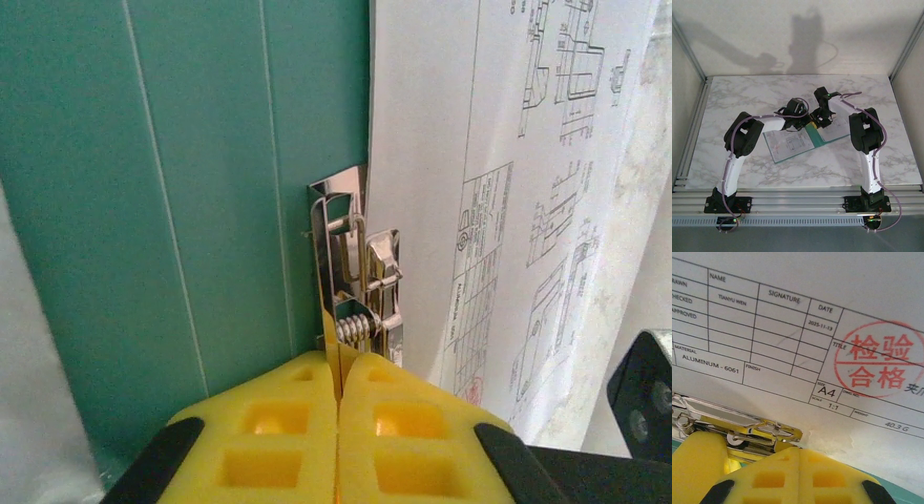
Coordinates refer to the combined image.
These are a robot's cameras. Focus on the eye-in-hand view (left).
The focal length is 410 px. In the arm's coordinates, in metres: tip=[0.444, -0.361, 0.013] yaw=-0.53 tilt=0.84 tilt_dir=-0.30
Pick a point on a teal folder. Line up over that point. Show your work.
Teal folder: pixel (157, 210)
Going straight down, the gripper lands at: (338, 378)
Gap right in the image ≈ -0.035 m
Gap up in the image ≈ 0.046 m
Image right, in the arm's axes = (cos(yaw), sin(yaw)) = (cos(-0.53), sin(-0.53)) = (0.863, -0.506)
Image up, in the arm's axes = (-sin(yaw), cos(yaw)) = (0.506, 0.863)
Move = gap right × image right + gap up × image up = -0.035 × (0.863, -0.506) + 0.046 × (0.506, 0.863) = (-0.007, 0.057) m
Target = tip + move = (0.444, -0.361) + (-0.007, 0.057) = (0.437, -0.304) m
Length of the move = √((-0.007)² + 0.057²) = 0.057 m
Lined up to begin with (within 0.02 m)? 0.057 ≥ 0.02, so no
